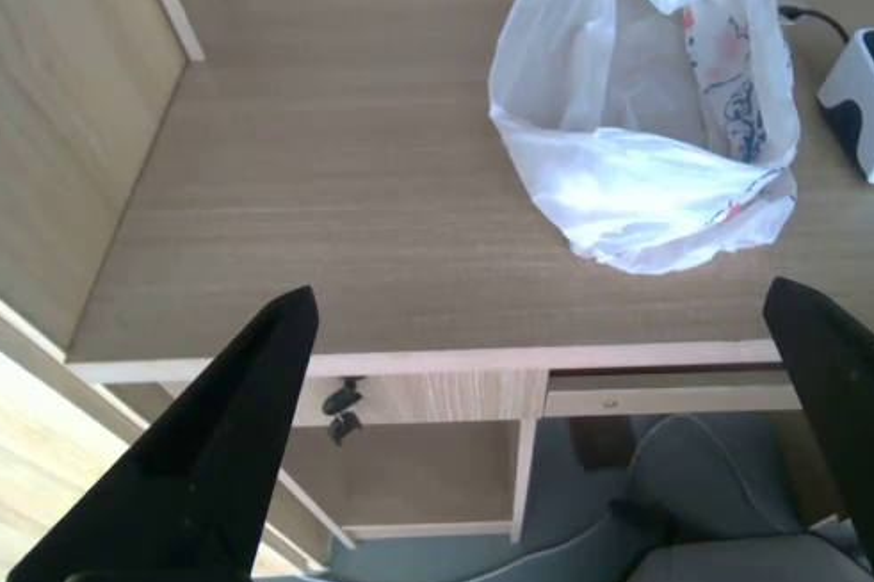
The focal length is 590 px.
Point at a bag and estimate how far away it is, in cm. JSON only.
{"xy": [645, 111], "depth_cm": 50.5}
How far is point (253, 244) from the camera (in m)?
0.431
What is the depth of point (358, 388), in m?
0.441
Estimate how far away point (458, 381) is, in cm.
44.8
